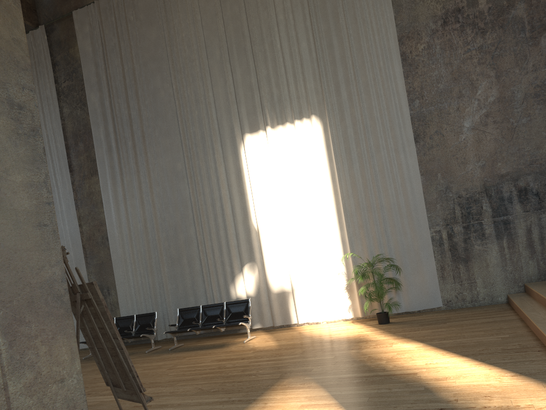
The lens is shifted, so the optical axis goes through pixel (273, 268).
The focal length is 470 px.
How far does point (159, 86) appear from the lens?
1122cm

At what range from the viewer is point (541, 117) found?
28.2 ft

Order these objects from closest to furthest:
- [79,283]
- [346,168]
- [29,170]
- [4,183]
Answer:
[4,183] < [29,170] < [346,168] < [79,283]

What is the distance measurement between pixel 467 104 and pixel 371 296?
4172 mm

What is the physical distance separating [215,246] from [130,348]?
3.34m

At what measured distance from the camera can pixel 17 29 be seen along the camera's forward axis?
3.23 m

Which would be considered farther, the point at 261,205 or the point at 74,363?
the point at 261,205

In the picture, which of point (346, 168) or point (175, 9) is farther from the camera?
point (175, 9)

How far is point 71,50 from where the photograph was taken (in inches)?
484

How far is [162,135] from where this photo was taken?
11258mm

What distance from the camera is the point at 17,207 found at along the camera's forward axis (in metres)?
3.00

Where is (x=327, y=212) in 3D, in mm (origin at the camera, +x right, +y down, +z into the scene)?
(1148, -1192, 9941)

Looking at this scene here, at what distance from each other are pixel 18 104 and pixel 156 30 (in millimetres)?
9299

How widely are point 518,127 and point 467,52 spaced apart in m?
1.75

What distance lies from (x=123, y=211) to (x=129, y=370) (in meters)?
8.75

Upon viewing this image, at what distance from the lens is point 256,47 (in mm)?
10238

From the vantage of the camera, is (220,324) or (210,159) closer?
(220,324)

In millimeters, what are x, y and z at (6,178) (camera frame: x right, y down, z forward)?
(-1685, -570, 2959)

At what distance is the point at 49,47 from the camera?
41.2 feet

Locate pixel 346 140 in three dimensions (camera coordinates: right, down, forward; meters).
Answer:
(1.53, -2.66, 9.72)

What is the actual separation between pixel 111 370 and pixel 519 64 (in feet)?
29.1

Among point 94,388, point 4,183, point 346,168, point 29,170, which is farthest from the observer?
point 346,168

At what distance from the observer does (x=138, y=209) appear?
1161cm
